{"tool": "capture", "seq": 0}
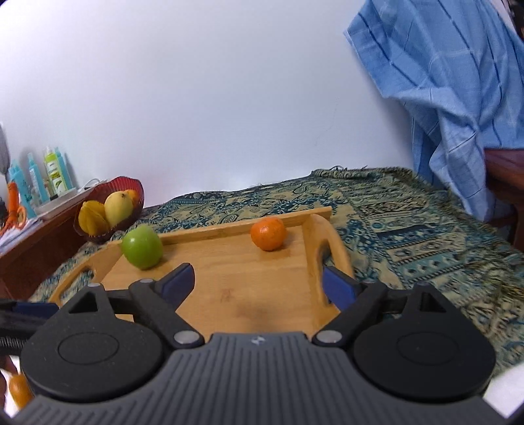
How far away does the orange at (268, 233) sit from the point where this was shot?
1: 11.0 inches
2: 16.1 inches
1: 11.0 inches

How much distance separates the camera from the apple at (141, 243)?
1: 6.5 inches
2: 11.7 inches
2: 11.7 inches

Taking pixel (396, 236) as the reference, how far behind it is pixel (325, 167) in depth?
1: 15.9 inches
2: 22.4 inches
1: 15.9 inches

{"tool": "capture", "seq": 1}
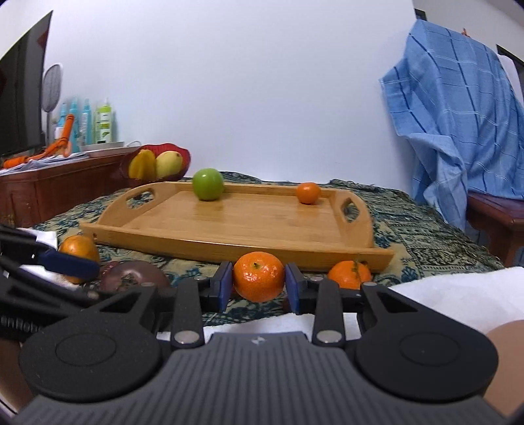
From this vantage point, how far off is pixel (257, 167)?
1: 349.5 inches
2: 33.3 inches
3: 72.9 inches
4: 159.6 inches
2: 33.3 inches

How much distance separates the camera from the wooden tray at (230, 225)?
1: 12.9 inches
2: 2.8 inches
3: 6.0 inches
1: 12.9 inches

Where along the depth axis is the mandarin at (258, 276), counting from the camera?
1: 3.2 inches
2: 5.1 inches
2: 5.1 inches

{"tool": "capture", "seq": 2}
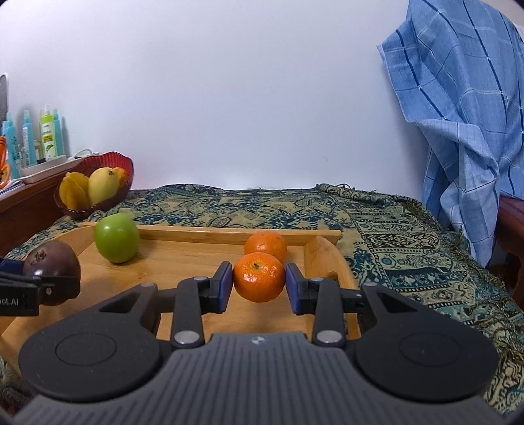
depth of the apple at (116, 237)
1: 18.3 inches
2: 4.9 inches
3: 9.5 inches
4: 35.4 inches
3: 9.5 inches

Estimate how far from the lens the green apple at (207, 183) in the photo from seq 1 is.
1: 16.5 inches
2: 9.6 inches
1: 16.5 inches

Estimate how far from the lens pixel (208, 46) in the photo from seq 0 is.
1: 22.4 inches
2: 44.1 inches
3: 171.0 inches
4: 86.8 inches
1: 22.4 inches

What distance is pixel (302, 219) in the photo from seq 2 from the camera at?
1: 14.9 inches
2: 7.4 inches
1: 14.9 inches

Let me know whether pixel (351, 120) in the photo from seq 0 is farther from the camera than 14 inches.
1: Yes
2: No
1: Yes

